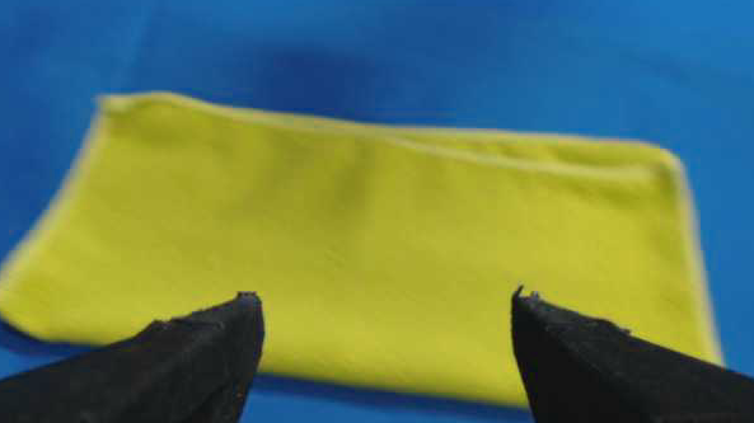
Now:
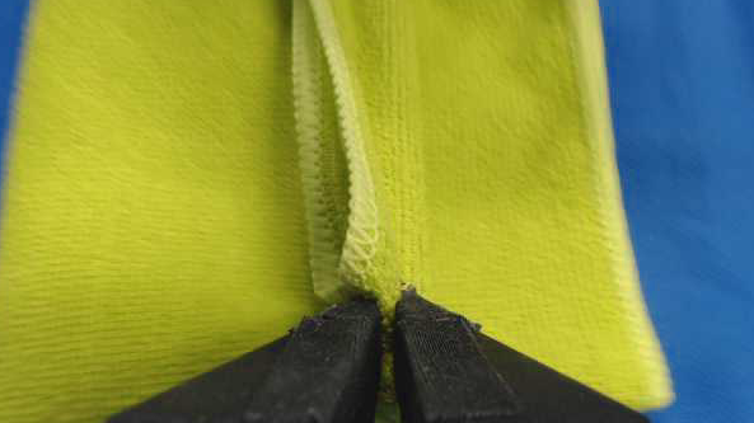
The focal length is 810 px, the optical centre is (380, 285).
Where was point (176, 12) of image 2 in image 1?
[395, 258]
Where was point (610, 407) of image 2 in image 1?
on the gripper
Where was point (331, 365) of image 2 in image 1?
on the gripper
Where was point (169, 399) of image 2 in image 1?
on the gripper
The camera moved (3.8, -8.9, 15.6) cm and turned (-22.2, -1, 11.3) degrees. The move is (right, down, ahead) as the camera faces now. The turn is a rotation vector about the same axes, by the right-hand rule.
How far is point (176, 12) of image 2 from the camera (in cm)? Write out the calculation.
Match in image 1: (395, 258)
Lens distortion: small
With the camera's turn undone = (395, 258) rotated by (22.2, 1, -11.3) degrees = (372, -80)
Disparity in x = 372 - 176 = 196 px
Pixels from centre = 372 - 380 = -8 px
Depth = (focal length * move right - pixels from centre * move ahead) / disparity = (810 * 3.8 - (-8) * 15.6) / 196 = (3078 - (-124.8)) / 196 = 3202.8 / 196 = 16.3 cm
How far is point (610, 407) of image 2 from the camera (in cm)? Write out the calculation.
Match in image 1: it moves with the camera, so can't triangulate
Estimated depth: about 8.6 cm
